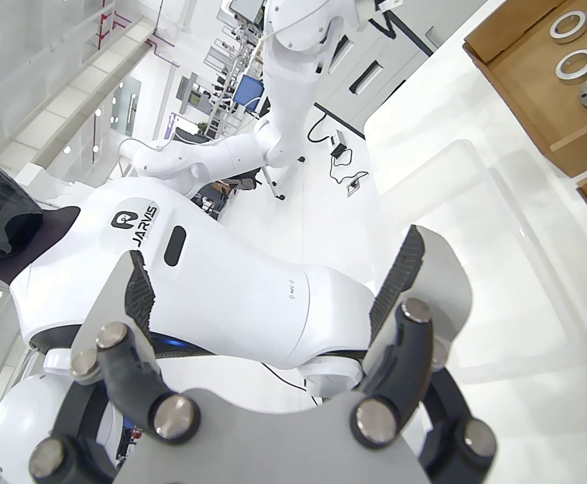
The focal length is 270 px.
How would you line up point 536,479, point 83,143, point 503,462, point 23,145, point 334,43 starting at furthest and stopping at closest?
1. point 83,143
2. point 23,145
3. point 334,43
4. point 503,462
5. point 536,479

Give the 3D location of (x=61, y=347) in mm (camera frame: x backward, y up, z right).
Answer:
(-334, -144, -316)

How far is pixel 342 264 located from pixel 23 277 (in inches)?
63.24

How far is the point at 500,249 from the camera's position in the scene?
37.6 centimetres

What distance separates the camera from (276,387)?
1839mm

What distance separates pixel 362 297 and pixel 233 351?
0.932 ft

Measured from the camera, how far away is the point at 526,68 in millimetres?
421

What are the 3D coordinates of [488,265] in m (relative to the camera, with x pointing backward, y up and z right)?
(-0.382, -0.034, 0.274)

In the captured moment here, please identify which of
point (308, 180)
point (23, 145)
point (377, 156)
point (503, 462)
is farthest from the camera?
point (23, 145)

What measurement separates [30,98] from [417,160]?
6.08m

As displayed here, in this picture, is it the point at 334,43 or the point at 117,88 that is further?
the point at 117,88

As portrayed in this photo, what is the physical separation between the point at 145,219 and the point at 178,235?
5.1 centimetres

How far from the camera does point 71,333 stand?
32.1cm

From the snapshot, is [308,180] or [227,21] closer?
[308,180]

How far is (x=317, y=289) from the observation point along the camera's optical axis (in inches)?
20.47

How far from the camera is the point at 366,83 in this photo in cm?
90.4

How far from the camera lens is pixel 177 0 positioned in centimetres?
446.4

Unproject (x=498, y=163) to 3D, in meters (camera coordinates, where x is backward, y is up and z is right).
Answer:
(-0.418, 0.122, 0.320)

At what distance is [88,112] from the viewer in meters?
4.43

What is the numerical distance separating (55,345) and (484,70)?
77.8 centimetres

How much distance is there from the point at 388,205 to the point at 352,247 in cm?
128.7

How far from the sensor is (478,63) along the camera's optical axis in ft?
1.49

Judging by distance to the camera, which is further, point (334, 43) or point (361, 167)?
point (361, 167)
